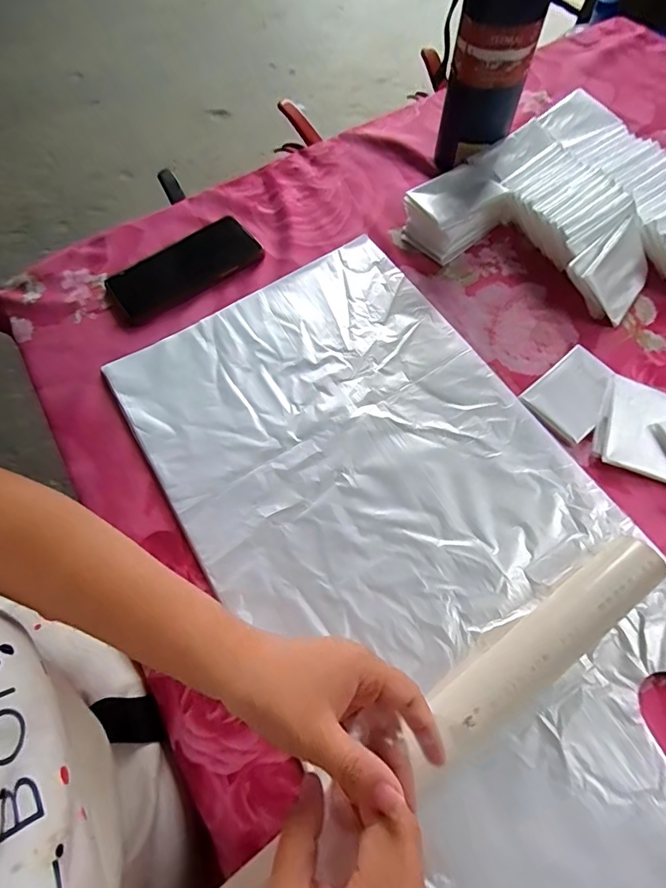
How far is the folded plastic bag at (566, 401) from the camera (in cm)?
43.2
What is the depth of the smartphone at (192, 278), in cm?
53.4
